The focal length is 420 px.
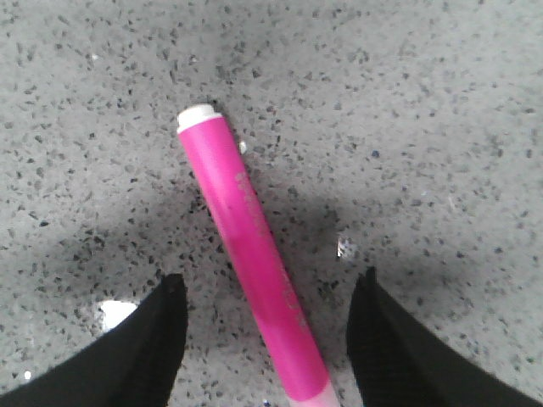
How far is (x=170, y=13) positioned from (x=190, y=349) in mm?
111

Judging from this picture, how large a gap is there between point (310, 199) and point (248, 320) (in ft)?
0.152

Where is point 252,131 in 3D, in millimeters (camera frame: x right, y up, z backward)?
(-7, 19, -141)

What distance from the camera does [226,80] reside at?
0.139m

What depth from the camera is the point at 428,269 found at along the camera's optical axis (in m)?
0.146

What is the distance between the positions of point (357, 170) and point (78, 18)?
10.4cm

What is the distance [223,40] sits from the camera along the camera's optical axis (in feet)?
0.456

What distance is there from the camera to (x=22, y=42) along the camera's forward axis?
0.441 ft

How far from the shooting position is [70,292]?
0.451 feet

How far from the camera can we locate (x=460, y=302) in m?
0.147

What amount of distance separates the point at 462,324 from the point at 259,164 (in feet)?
0.296

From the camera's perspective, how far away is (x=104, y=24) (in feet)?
0.447

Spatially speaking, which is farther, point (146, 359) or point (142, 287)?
point (142, 287)

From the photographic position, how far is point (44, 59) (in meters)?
0.135

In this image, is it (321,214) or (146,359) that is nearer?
(146,359)

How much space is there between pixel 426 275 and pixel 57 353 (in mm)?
126

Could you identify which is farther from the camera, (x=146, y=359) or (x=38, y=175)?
(x=38, y=175)

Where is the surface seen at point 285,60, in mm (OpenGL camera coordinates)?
(4, 42, -140)

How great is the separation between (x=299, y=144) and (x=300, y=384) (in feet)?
0.251

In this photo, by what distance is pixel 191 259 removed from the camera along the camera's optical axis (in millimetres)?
140

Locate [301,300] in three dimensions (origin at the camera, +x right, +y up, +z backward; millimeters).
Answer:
(10, -39, -144)
